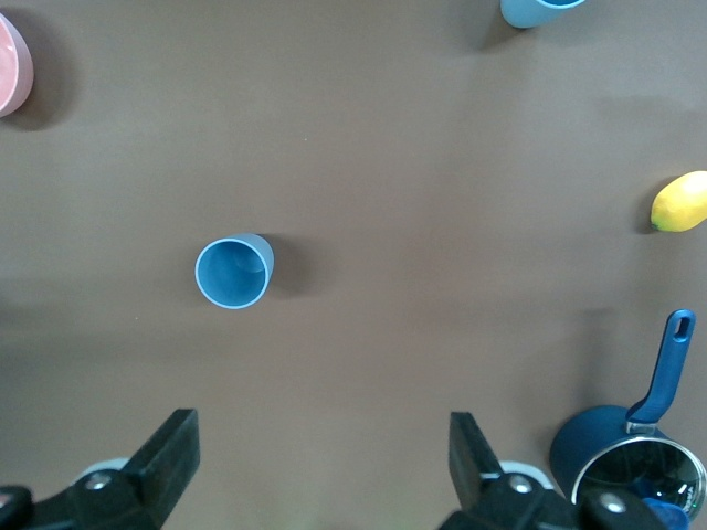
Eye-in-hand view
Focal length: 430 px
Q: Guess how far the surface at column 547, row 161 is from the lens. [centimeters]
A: I'd estimate 52.8cm.
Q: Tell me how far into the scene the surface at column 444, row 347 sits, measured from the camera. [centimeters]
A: 58.8cm, roughly.
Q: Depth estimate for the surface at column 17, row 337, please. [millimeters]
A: Somewhere near 593mm.
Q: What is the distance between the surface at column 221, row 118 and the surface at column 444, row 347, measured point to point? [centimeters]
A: Around 41.5cm.
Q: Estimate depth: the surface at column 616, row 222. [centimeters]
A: Approximately 54.5cm.
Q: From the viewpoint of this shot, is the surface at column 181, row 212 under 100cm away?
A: yes
